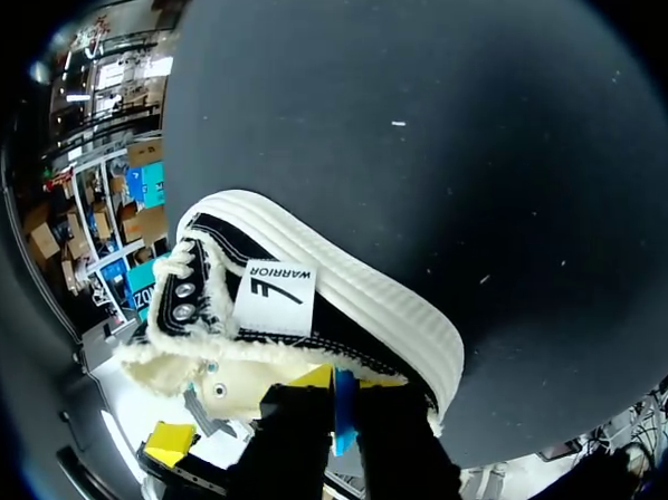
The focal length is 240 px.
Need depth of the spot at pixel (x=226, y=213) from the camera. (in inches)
6in

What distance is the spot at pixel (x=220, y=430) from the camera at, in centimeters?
199cm

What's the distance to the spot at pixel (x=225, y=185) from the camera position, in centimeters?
20cm

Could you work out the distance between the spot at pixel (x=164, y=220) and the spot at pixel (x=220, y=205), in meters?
1.63m

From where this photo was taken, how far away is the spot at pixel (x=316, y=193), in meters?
0.13m

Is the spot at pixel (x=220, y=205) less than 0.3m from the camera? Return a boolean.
true

